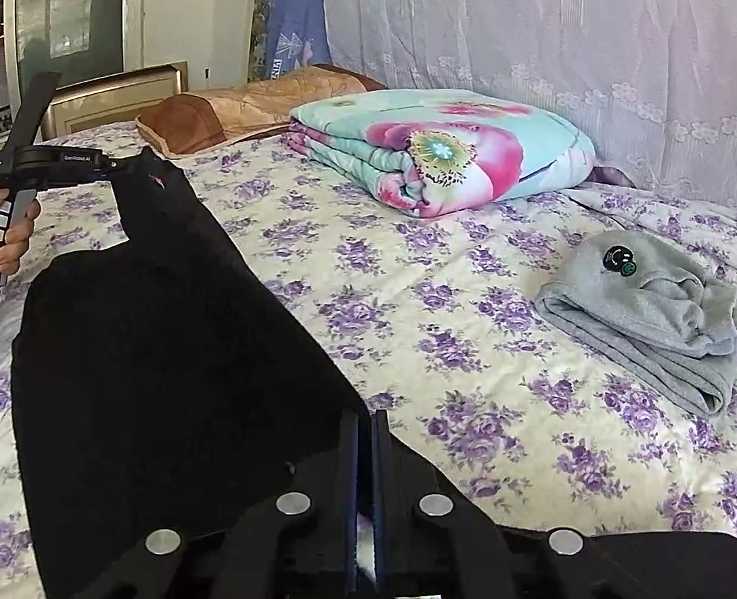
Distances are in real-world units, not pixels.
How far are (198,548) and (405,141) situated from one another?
54.1 centimetres

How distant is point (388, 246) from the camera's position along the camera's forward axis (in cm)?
48.3

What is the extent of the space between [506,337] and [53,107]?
1.805 meters

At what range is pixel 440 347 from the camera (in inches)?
14.57

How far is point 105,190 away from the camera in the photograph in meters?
0.597

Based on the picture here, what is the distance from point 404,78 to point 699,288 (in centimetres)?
91.9

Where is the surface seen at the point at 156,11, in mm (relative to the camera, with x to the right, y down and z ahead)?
(-873, -1211, 1271)

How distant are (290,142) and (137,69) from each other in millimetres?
1176

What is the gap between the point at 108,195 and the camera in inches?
22.92

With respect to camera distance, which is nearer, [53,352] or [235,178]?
[53,352]

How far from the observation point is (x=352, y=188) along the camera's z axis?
628 mm

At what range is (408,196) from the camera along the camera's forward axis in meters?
0.556

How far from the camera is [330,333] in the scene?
371mm

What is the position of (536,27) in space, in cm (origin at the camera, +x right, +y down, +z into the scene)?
(33.5, -54.7, 66.1)

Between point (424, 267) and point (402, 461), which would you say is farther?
point (424, 267)

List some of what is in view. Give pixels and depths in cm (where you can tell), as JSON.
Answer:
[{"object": "brown pillow", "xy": [239, 108], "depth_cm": 79.3}, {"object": "floral bed", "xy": [498, 452], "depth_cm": 27.8}, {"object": "black pants", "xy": [171, 343], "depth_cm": 29.0}, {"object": "folded floral quilt", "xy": [444, 152], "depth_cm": 52.3}, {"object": "folded grey garment", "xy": [648, 316], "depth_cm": 36.0}, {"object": "lace curtain", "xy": [634, 30]}]

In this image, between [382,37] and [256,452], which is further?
[382,37]

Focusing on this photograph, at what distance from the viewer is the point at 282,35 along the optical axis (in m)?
1.413
